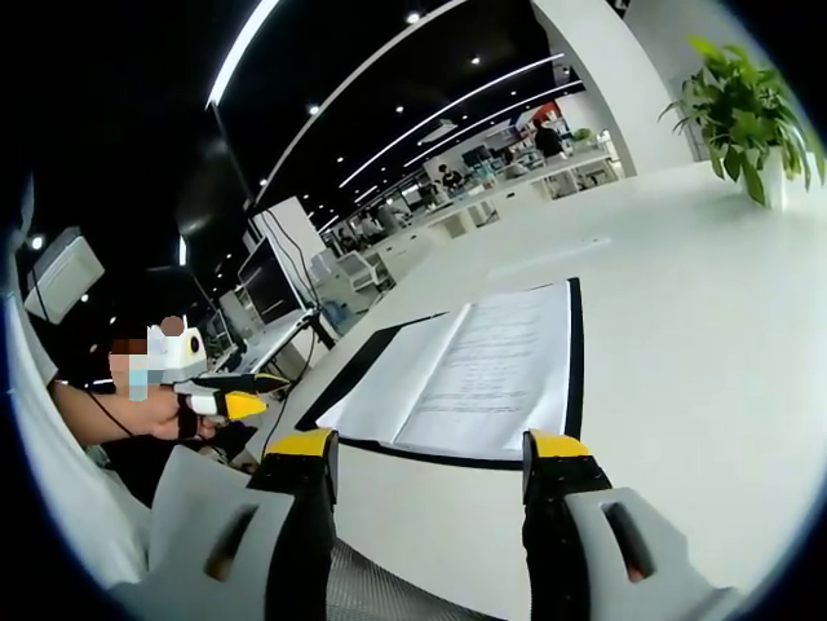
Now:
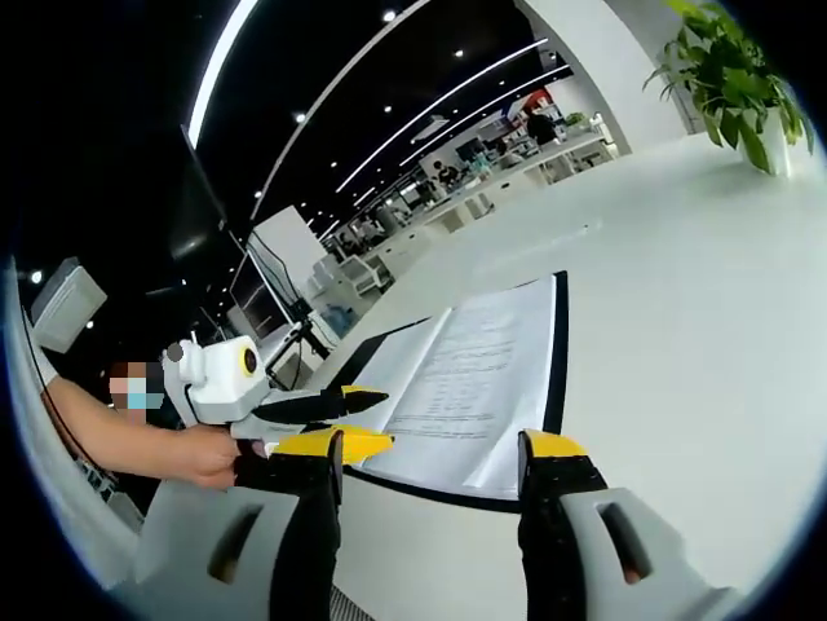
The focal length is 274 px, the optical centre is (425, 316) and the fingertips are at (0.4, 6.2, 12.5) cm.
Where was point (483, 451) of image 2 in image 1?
[518, 421]
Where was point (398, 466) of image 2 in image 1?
[433, 438]
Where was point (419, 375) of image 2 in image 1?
[445, 361]
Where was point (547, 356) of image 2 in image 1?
[566, 349]
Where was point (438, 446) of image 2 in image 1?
[473, 420]
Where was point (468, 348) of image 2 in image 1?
[493, 338]
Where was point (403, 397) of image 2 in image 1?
[431, 380]
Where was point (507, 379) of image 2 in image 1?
[534, 364]
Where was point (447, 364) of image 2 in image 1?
[474, 351]
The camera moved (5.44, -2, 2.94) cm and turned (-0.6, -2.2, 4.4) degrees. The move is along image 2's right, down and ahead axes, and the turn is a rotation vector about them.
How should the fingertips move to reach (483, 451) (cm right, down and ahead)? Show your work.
Match in image 1: (518, 421)
Lens distortion: too large to triangulate
Depth ≈ 19.0 cm
Right of the camera ≈ 4.5 cm
Down from the camera ≈ 10.4 cm
From the fingertips = (right, down, depth) - fingertips = (4.5, 10.4, 19.0) - (0.4, 6.2, 12.5) = (4.1, 4.2, 6.5) cm
Would the fingertips close on that exact spot? no
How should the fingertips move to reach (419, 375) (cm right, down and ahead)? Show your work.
Match in image 1: (445, 361)
Lens distortion: small
With the camera's turn undone = (445, 361) rotated by (0.6, 2.2, -4.4) degrees = (459, 356)
Parallax in x = 459 - 419 = 40 px
Pixels from centre = 459 - 425 = 34 px
Depth = (focal length * move right - pixels from centre * move ahead) / parallax = (274 * 5.44 - 34 * 2.94) / 40 = (1490.56 - 99.96) / 40 = 1390.6 / 40 = 34.8 cm
Right of the camera = (x - centre x) * depth / focal length = (419 - 425) * 34.8 / 274 = -0.8 cm
Down from the camera = (y - centre y) * depth / focal length = (375 - 316) * 34.8 / 274 = 7.5 cm
From the fingertips = (right, down, depth) - fingertips = (-0.8, 7.5, 34.8) - (0.4, 6.2, 12.5) = (-1.2, 1.3, 22.3) cm
Would the fingertips close on that exact spot? no
